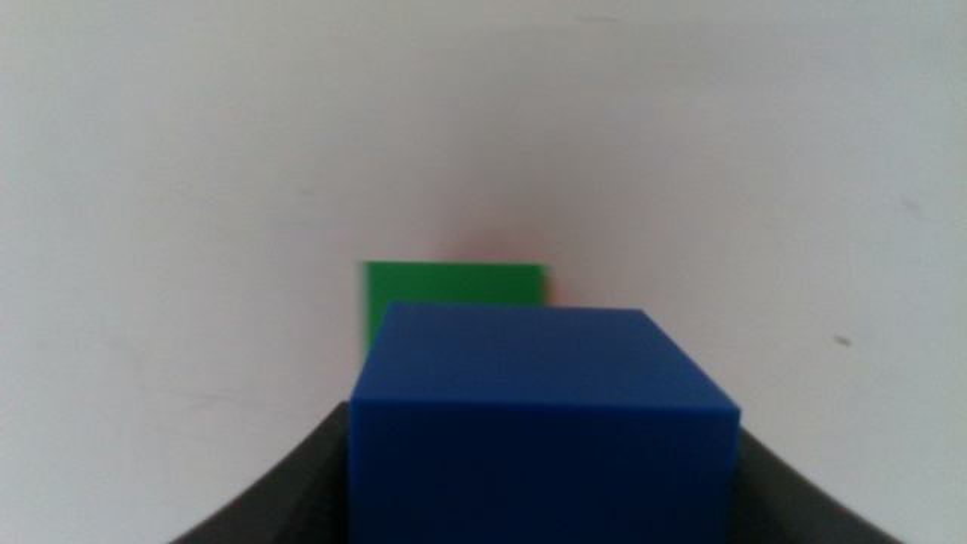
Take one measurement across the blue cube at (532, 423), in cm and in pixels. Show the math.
Actual span ≈ 5.6 cm
Opposite edges: (351, 423), (738, 423)
Apparent span = 738 - 351 = 387 px
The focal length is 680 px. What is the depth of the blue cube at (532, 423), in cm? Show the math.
Distance = focal length · actual span / apparent span = 680 · 5.6 / 387 = 9.8 cm
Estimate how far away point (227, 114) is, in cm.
27.8
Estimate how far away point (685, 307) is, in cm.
27.8
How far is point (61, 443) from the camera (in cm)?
28.0
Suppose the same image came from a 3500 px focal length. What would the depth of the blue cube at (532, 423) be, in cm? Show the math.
Distance = focal length · actual span / apparent span = 3500 · 5.6 / 387 = 50.6 cm
